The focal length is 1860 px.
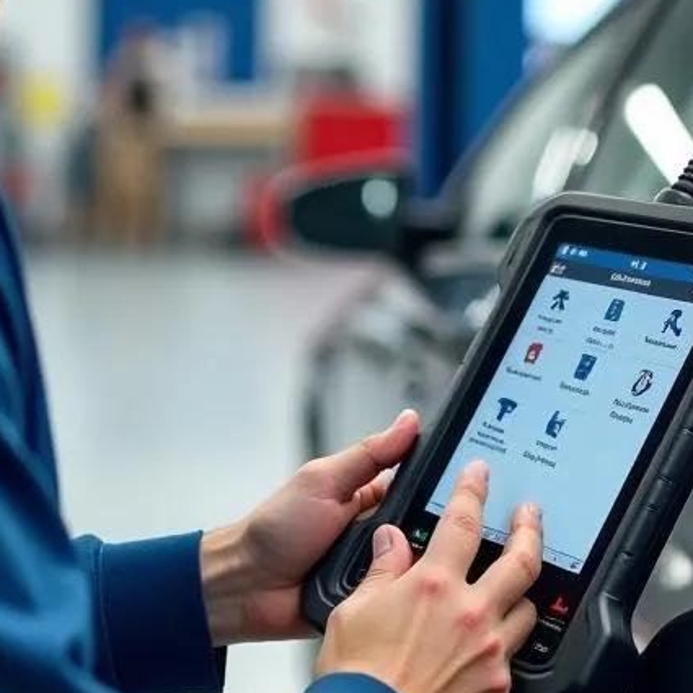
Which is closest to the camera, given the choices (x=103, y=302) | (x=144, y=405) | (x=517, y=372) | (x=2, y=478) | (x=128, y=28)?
(x=2, y=478)

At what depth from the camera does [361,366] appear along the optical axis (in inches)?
122

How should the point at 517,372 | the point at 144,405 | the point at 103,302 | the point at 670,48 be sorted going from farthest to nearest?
the point at 103,302, the point at 144,405, the point at 670,48, the point at 517,372

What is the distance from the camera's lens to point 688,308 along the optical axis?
1240mm

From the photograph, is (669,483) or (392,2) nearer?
(669,483)

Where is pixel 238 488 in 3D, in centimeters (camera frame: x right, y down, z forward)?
(-33, 43, 567)

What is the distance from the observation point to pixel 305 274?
12997 millimetres

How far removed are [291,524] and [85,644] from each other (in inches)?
20.0

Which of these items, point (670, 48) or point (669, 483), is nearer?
point (669, 483)

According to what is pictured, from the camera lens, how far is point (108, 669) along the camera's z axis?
4.56 feet

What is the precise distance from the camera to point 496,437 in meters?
1.34

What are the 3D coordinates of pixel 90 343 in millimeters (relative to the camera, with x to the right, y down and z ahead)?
(-1246, -17, 9062)

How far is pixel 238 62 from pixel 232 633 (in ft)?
55.7

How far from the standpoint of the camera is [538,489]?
1264 mm

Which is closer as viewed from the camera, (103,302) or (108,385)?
(108,385)

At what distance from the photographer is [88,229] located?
15.9 meters

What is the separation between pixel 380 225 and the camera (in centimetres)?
296

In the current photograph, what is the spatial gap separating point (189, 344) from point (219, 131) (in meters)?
6.69

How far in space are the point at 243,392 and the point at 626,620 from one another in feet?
21.1

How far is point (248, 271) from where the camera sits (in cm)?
1325

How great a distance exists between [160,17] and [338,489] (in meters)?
16.9

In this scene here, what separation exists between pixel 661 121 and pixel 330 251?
3.25ft

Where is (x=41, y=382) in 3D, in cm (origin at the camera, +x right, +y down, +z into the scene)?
(-16, 2, 97)
